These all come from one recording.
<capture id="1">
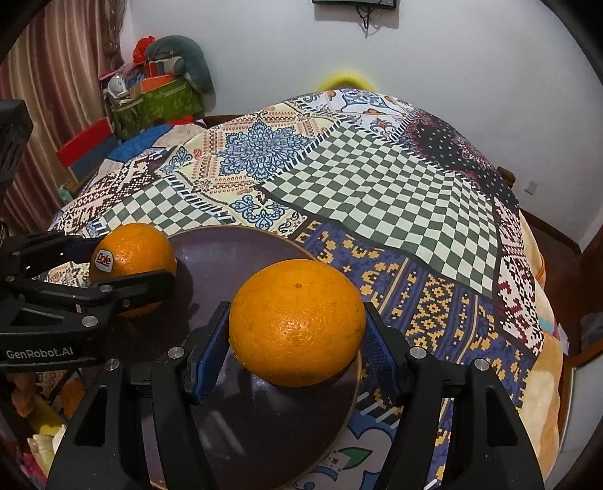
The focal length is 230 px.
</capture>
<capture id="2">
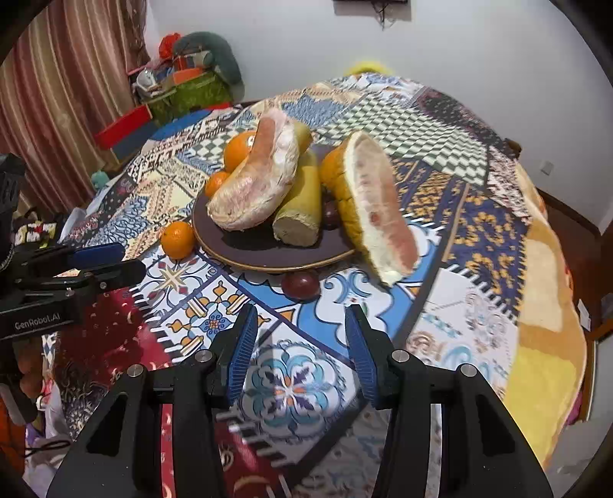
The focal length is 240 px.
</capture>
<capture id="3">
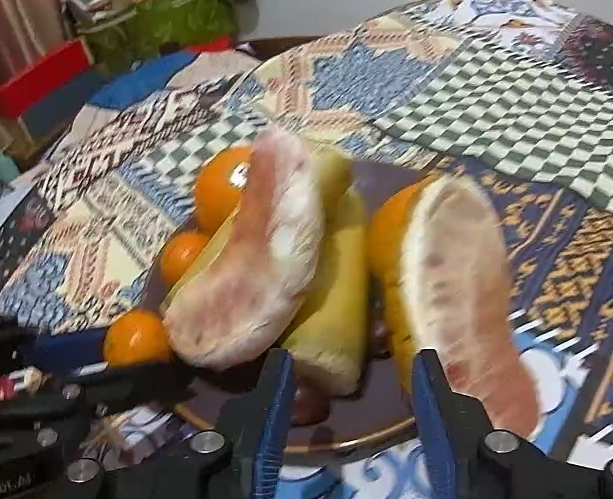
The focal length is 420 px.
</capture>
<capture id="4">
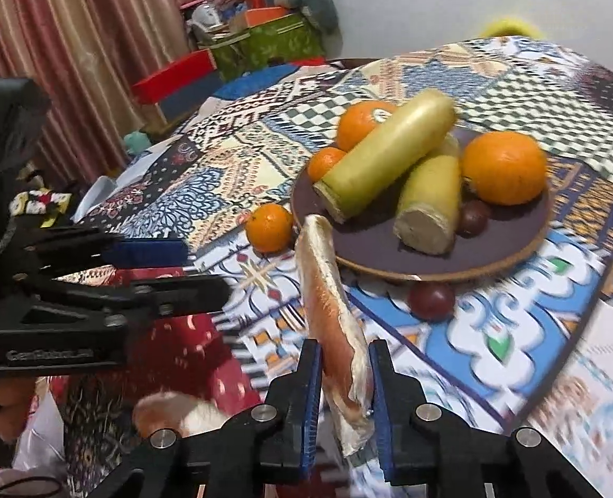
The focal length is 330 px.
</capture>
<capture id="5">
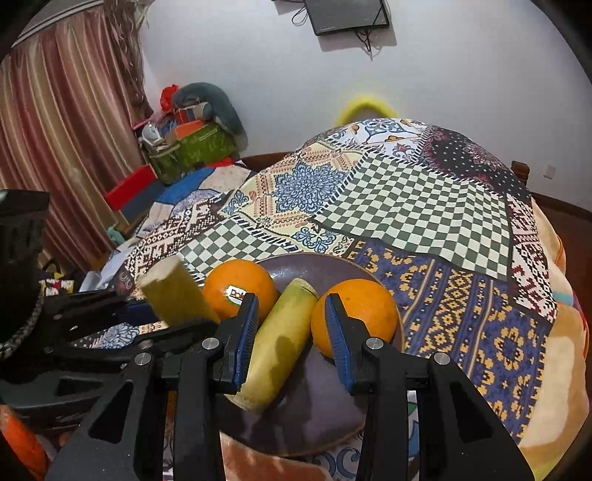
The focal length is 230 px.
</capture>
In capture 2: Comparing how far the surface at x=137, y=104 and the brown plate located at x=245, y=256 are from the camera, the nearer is the brown plate located at x=245, y=256.
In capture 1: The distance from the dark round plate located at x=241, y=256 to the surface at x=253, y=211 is 3.0 inches.
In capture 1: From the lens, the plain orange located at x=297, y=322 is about 3.2 inches away.
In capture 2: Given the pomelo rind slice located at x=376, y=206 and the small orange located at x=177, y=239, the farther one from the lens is the small orange.
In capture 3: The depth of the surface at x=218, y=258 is 6.8 inches.
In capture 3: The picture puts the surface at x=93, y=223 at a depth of 11.2 inches.
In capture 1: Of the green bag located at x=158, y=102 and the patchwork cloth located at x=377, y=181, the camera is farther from the green bag.
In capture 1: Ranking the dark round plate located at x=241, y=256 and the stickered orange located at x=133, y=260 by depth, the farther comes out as the dark round plate.
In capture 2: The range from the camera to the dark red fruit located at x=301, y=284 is 6.0 inches.
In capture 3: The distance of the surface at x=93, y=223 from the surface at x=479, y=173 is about 11.1 inches.
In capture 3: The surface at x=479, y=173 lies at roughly 10.9 inches from the camera.
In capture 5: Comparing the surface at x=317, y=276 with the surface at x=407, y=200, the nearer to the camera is the surface at x=317, y=276.
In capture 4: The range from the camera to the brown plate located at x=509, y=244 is 6.6 inches.
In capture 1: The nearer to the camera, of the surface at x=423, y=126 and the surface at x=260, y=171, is the surface at x=260, y=171.
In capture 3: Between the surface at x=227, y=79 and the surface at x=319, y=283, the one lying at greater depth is the surface at x=227, y=79.
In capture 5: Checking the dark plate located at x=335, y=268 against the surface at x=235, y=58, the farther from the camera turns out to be the surface at x=235, y=58.
